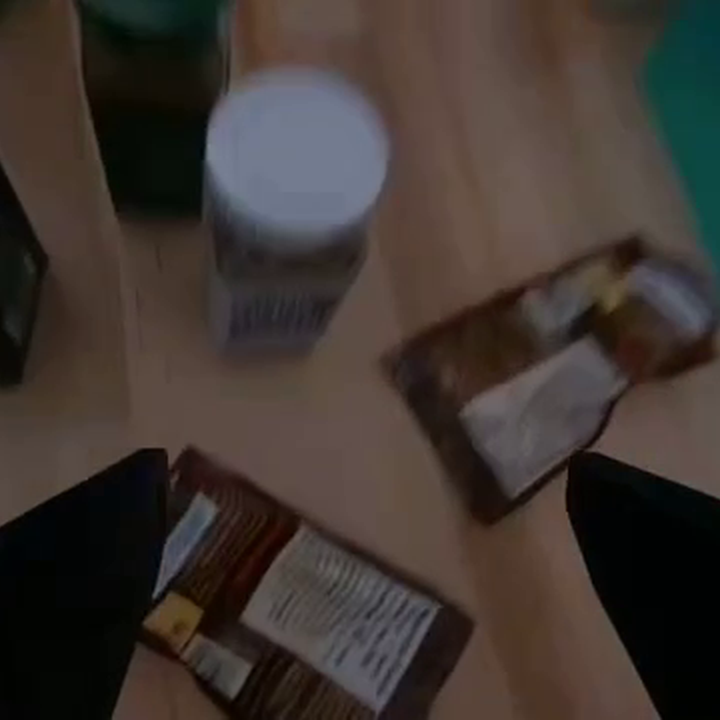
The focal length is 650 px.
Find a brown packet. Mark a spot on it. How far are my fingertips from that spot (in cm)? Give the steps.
Where the fingertips would meet: pixel (378, 474), depth ≈ 10.9 cm
Brown packet: pixel (515, 377), depth ≈ 26.3 cm
Ahead = object depth - fingertip depth = 26.3 - 10.9 = 15.4 cm
Right of the fingertips ≈ 7.0 cm
Down from the fingertips ≈ -1.3 cm
Distance = √(ahead² + right² + down²) = √(15.4² + 7.0² + (-1.3)²) = 17.0 cm
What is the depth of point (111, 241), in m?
0.26
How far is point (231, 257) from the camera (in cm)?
17.4
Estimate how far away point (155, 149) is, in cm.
21.2
